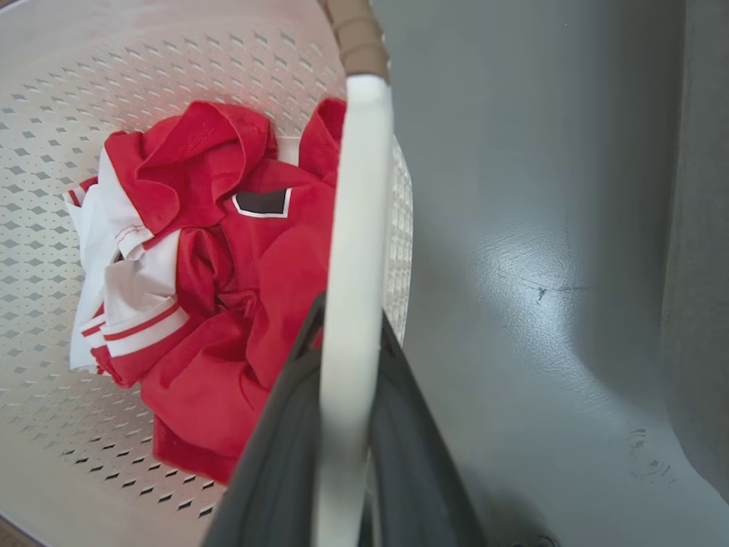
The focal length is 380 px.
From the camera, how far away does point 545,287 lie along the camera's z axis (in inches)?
8.02

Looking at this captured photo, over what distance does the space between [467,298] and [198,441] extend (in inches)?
6.27

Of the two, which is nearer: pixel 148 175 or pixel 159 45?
pixel 159 45

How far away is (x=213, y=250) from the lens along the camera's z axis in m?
0.211

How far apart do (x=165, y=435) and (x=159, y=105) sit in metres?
0.194

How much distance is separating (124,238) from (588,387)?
27.0 centimetres

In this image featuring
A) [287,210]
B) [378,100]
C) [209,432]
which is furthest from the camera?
[287,210]

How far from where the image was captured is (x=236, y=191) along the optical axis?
0.210 metres

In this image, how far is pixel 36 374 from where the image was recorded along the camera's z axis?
231 millimetres

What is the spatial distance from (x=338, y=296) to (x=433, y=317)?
0.159 m

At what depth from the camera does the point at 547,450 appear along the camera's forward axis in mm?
207

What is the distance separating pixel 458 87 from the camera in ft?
0.712

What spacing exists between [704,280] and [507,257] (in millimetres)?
85

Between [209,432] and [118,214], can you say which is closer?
[209,432]

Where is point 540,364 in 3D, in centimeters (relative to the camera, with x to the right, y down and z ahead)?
(9.3, 4.8, 20.7)

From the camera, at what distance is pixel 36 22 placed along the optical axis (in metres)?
0.152

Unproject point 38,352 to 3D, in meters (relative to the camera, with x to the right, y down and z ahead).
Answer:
(-0.227, 0.055, 0.236)

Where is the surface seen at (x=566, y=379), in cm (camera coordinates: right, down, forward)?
(10.5, 5.5, 20.3)

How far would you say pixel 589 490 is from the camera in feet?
0.656

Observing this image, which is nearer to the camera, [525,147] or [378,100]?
[378,100]

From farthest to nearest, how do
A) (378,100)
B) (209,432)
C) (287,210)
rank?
(287,210), (209,432), (378,100)

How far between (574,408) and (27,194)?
14.10 inches

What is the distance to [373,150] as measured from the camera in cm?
7.5
